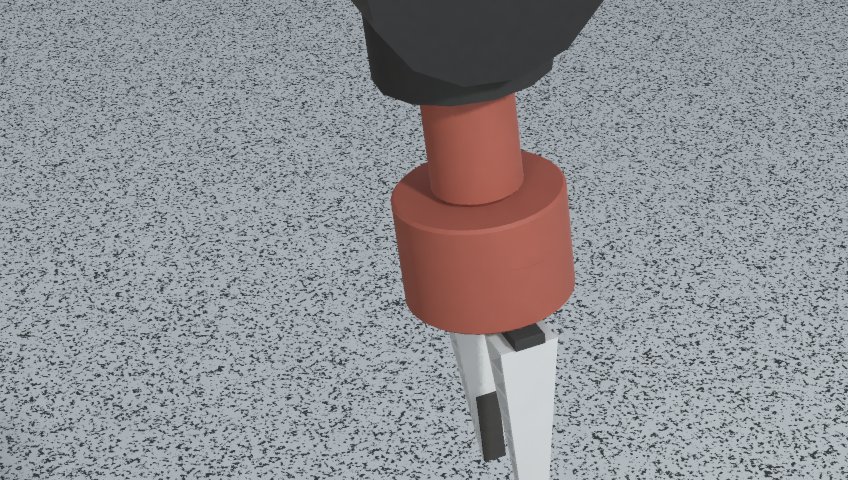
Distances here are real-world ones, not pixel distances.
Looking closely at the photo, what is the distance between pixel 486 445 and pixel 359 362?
1.576 meters

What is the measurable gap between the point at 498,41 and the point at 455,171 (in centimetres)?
8.8

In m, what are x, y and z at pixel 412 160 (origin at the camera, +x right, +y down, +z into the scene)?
(-0.022, -0.149, 3.036)

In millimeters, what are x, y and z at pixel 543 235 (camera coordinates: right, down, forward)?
(55, -2, 740)

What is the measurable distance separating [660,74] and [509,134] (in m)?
2.707

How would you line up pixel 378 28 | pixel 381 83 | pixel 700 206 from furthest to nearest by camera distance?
1. pixel 700 206
2. pixel 381 83
3. pixel 378 28

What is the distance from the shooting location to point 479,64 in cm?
66.8

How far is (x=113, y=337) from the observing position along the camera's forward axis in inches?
98.43

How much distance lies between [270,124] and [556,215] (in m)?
2.472

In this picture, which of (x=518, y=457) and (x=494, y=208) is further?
(x=518, y=457)

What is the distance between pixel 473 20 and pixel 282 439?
65.46 inches

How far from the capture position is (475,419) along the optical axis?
858 millimetres

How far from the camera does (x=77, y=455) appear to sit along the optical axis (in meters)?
2.234

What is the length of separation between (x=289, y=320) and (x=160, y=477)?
42.7 centimetres

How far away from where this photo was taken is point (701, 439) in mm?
2258

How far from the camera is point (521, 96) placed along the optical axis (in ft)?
10.797

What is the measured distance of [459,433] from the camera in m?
2.274

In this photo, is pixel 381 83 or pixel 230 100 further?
pixel 230 100

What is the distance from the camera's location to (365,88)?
131.16 inches

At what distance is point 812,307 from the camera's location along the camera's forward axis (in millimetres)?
2565

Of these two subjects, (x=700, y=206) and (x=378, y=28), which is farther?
(x=700, y=206)

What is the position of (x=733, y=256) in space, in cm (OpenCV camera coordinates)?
(51.9, 2.8, 271.0)

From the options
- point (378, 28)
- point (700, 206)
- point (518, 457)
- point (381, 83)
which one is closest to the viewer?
point (378, 28)
